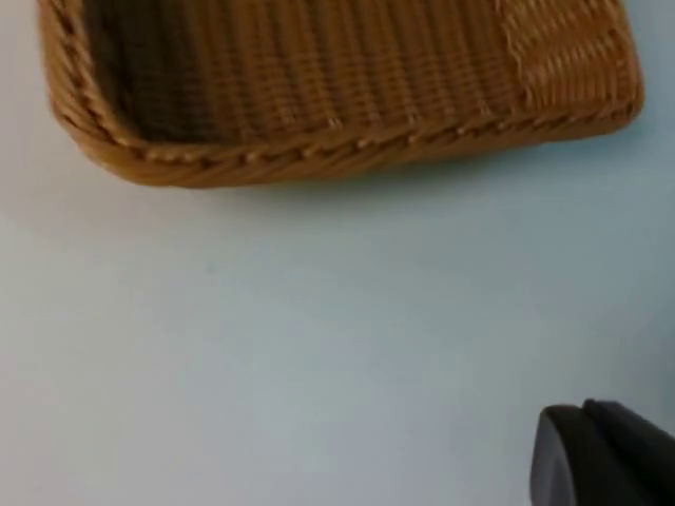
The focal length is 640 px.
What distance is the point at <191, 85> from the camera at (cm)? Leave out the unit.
30.5
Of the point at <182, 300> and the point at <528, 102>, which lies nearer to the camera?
point at <182, 300>
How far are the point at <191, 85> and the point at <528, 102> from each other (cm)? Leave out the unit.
19.1
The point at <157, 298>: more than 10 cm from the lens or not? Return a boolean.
True
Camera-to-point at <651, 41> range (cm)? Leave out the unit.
44.4
